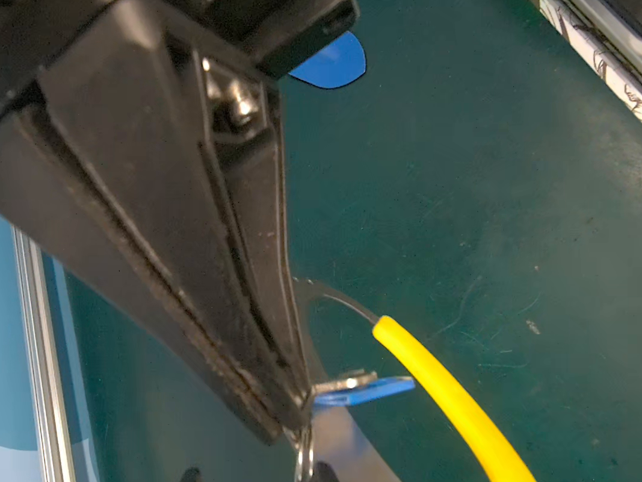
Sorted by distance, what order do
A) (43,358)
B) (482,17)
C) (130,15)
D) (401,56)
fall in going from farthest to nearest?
(43,358) → (401,56) → (482,17) → (130,15)

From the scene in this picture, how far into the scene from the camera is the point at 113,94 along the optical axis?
5.9 centimetres

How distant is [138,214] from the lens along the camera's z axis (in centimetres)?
6.8

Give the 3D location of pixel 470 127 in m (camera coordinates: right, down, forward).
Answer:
(0.127, -0.092, 0.387)

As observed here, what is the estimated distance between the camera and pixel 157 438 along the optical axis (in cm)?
50.0

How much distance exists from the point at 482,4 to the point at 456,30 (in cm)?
2.6

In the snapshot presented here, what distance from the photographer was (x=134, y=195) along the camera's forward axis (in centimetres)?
6.6

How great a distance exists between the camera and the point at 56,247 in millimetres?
73

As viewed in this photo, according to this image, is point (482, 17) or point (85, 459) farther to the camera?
point (85, 459)

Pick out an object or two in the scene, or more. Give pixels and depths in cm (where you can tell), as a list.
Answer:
- key (361, 384)
- keyring (452, 411)
- green table (561, 227): 34.6 cm

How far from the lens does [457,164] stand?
1.268ft

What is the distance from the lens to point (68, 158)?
0.220ft

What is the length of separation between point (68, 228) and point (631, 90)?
39.7 centimetres

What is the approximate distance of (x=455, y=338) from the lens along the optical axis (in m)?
0.36

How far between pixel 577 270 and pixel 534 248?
0.03 m

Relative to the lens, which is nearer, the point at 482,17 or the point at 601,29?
the point at 601,29

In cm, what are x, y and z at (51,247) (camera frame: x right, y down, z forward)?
(-5.4, 0.1, 7.3)

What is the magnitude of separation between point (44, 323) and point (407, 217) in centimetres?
51.4
